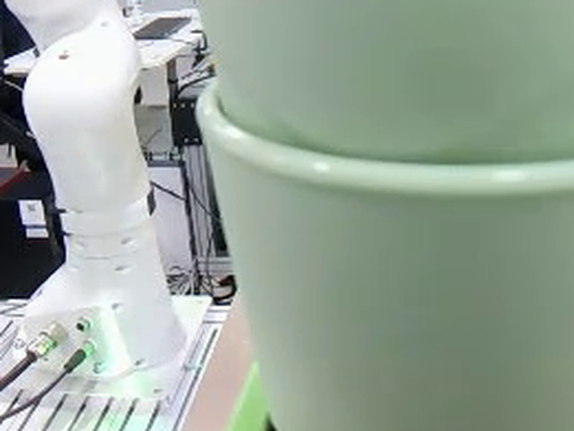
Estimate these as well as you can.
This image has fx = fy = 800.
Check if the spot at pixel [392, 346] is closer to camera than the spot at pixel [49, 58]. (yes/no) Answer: yes
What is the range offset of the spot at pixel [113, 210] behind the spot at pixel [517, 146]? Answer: 81.6 cm
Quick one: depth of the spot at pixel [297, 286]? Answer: 8.1 cm
